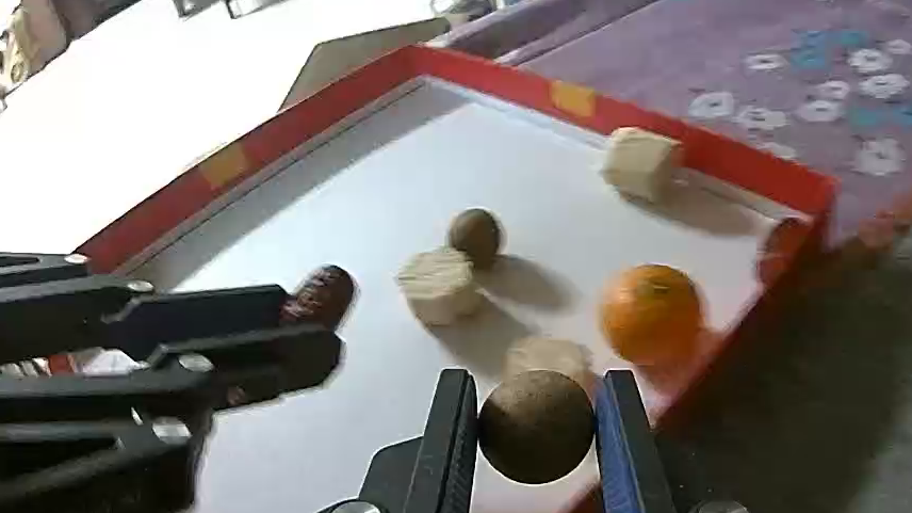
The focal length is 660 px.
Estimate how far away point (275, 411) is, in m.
0.215
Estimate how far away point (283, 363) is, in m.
0.155
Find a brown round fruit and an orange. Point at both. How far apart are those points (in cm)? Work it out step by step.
Brown round fruit: at (538, 418), depth ≈ 11.9 cm
Orange: at (651, 307), depth ≈ 19.6 cm
Difference across the image ≈ 3.7 cm
Depth difference = 19.6 - 11.9 = 7.7 cm
Straight-line distance = √(difference across the image² + depth difference²) = √(3.7² + 7.7²) = 8.5 cm
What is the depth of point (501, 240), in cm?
24.8
